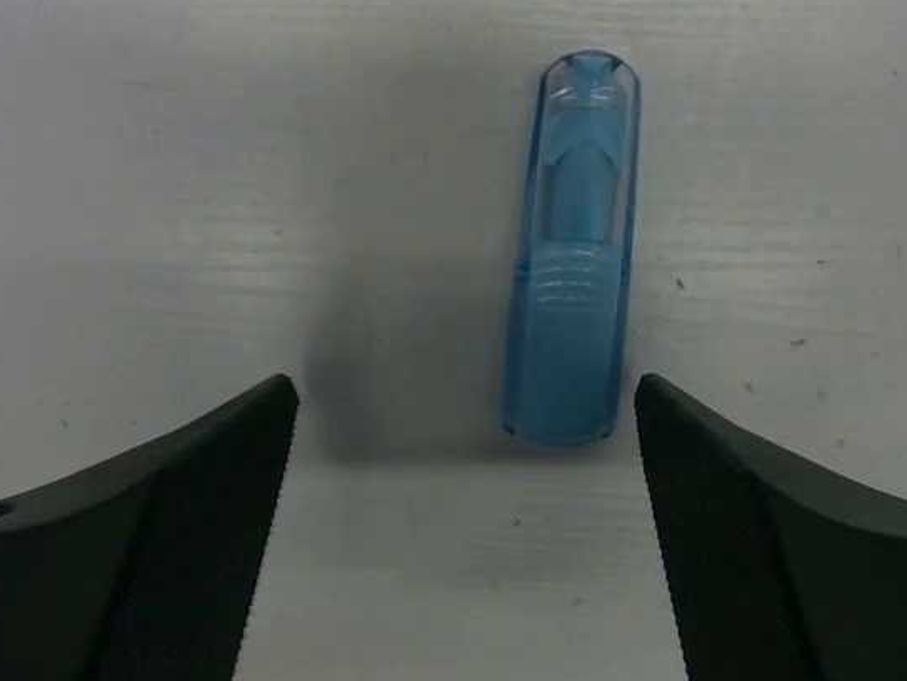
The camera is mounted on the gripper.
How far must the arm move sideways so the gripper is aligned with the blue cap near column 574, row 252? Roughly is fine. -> right by 1 in
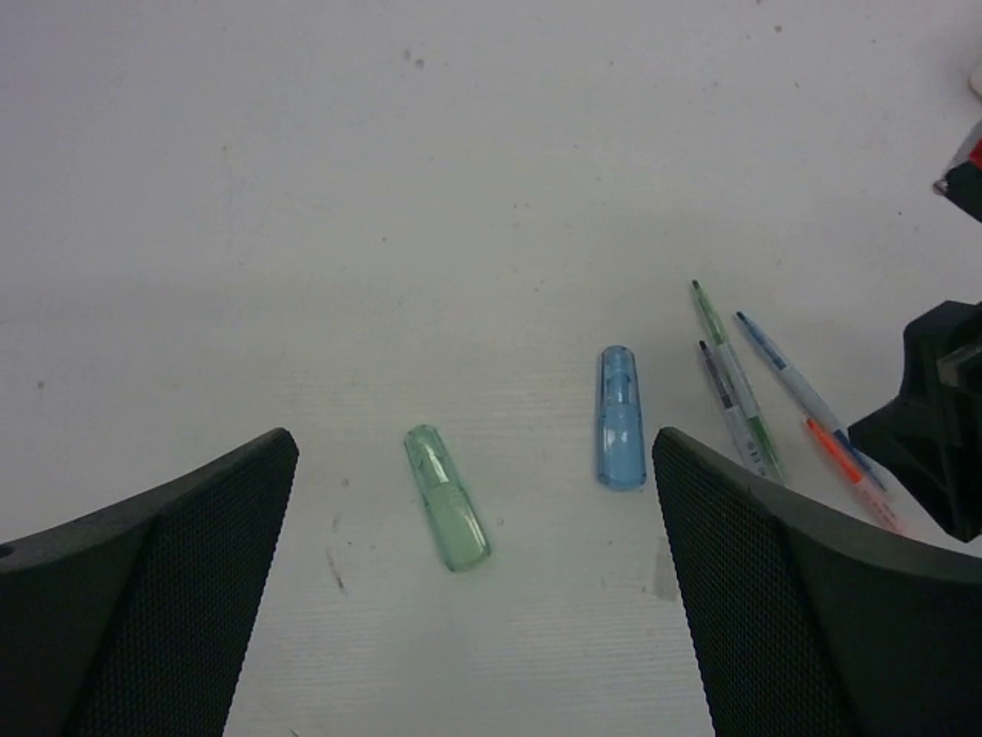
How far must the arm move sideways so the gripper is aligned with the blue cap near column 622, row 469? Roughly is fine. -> right by 3 in
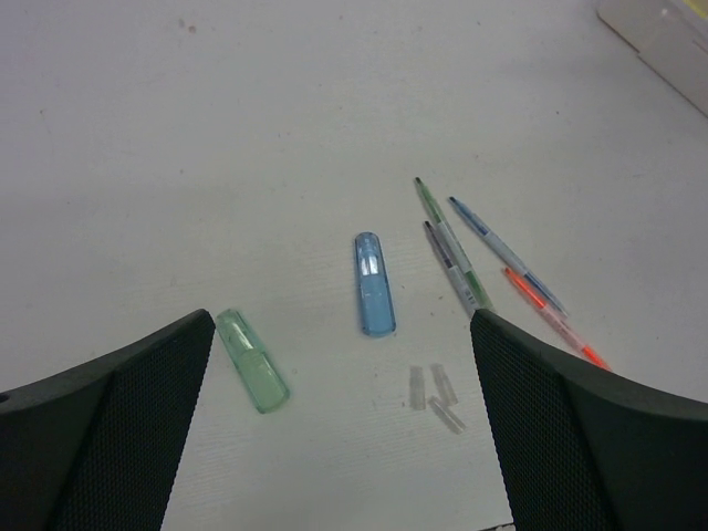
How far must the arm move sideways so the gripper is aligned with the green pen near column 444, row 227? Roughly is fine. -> right by 3 in
